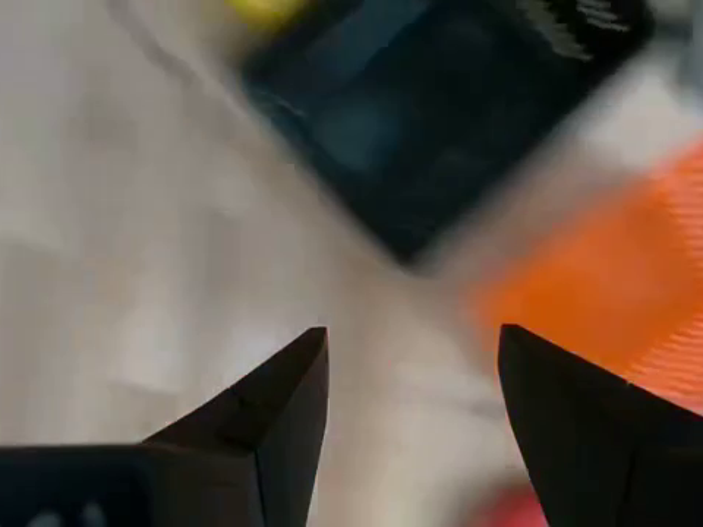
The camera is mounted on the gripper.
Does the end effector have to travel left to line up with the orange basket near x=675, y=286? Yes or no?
no
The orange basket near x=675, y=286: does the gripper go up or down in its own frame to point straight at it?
down
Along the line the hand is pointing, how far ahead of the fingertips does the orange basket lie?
0.304 m
